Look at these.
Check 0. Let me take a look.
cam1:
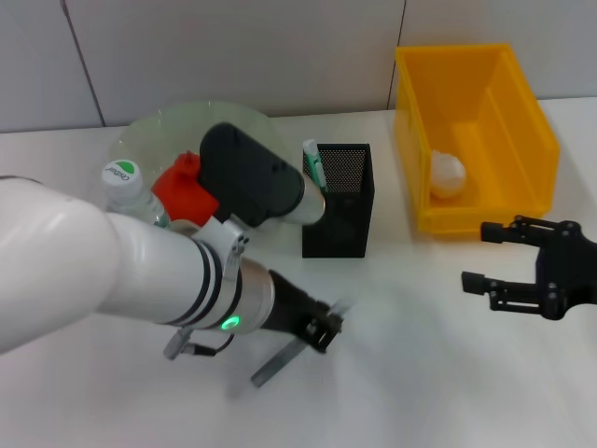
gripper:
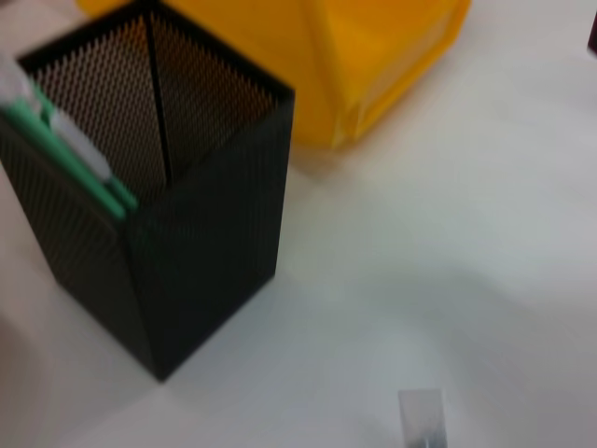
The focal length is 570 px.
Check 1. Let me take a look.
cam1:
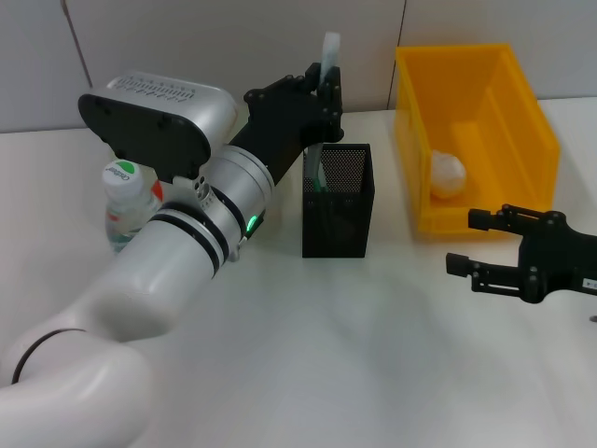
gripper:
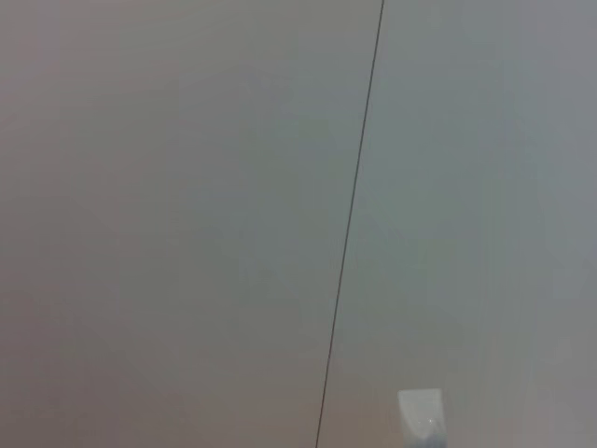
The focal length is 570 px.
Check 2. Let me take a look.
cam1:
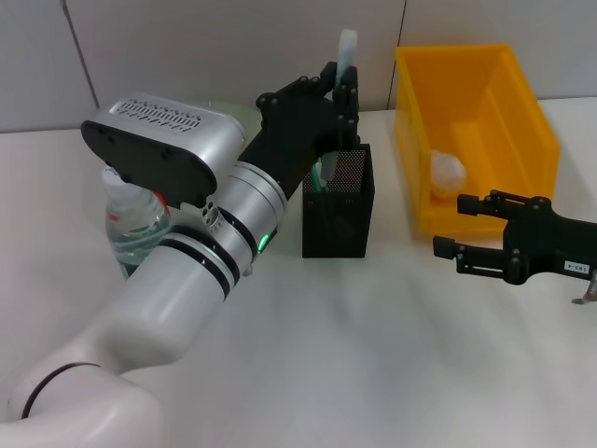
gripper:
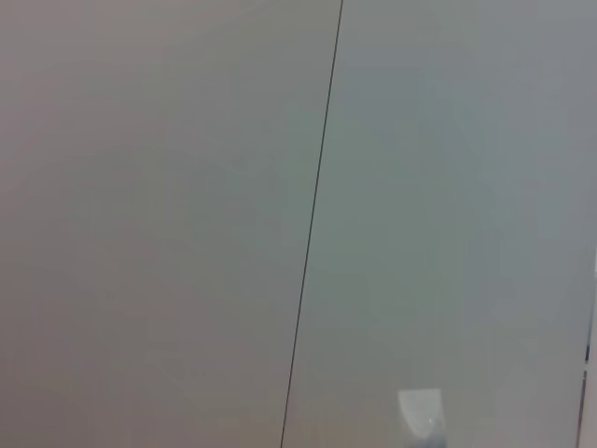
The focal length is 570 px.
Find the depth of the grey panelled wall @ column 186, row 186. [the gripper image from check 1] Roughly 35.4 cm from the viewpoint.
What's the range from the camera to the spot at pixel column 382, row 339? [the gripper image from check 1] Approximately 44.6 cm.
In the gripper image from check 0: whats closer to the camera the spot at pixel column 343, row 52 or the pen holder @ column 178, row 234 The pen holder @ column 178, row 234, by the look of it.
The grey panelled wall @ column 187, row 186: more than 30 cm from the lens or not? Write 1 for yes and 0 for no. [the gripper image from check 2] 1
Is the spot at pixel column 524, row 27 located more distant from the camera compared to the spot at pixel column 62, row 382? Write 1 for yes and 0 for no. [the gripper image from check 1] 1
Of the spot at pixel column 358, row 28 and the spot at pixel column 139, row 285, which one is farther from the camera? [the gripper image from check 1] The more distant is the spot at pixel column 358, row 28.
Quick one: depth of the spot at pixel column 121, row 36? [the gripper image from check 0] 20.5 cm, roughly.
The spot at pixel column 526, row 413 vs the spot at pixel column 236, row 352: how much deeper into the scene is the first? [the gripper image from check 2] 18.3 cm, approximately.
